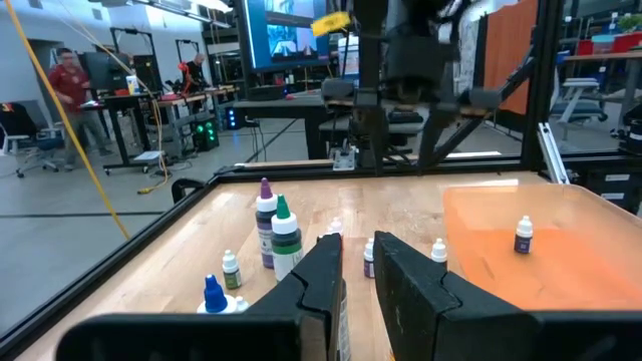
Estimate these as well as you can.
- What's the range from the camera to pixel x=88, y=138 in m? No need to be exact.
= 4.1
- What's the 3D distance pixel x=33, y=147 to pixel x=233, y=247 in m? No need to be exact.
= 5.4
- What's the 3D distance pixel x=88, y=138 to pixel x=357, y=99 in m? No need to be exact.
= 4.9
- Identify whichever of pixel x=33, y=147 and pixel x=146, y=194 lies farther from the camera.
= pixel x=33, y=147
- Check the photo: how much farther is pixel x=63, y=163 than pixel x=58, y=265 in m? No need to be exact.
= 2.2
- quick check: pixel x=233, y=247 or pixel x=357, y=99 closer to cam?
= pixel x=357, y=99
